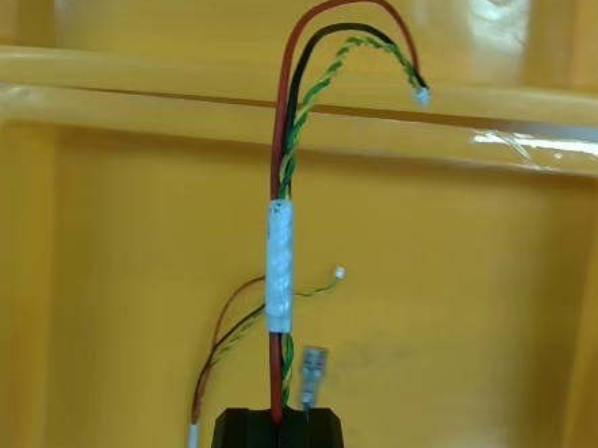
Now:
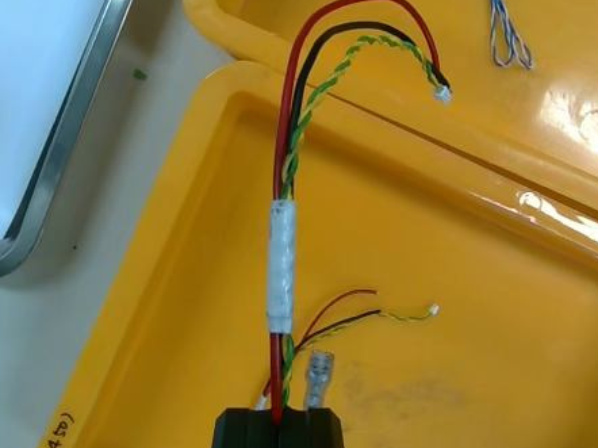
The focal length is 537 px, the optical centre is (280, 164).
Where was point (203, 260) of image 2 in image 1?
[78, 306]
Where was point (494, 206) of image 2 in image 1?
[333, 149]
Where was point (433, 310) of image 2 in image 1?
[338, 274]
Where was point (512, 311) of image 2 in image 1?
[422, 244]
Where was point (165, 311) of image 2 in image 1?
[59, 373]
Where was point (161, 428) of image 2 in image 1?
out of view
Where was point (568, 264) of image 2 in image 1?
[464, 174]
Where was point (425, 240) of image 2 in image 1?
[304, 203]
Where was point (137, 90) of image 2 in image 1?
out of view
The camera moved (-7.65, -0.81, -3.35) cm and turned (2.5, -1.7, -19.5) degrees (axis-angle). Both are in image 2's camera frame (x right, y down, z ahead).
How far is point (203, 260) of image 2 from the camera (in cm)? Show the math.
In image 1: (78, 306)
Lens distortion: small
With the camera's turn undone = (78, 306) rotated by (-2.5, 1.7, 19.5) degrees = (54, 256)
Parallax in x = 54 - 203 = -149 px
Pixels from centre = 54 - 280 = -226 px
Depth = (focal length * move right - pixels from centre * move ahead) / parallax = (537 * (-7.65) - (-226) * (-3.35)) / (-149) = (-4108.05 - 757.1) / (-149) = -4865.15 / (-149) = 32.7 cm
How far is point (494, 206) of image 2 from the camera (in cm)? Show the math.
In image 1: (333, 149)
Lens distortion: small
With the camera's turn undone = (333, 149) rotated by (-2.5, 1.7, 19.5) degrees = (347, 193)
Parallax in x = 347 - 494 = -147 px
Pixels from centre = 347 - 280 = 67 px
Depth = (focal length * move right - pixels from centre * move ahead) / parallax = (537 * (-7.65) - 67 * (-3.35)) / (-147) = (-4108.05 - (-224.45)) / (-147) = -3883.6 / (-147) = 26.4 cm
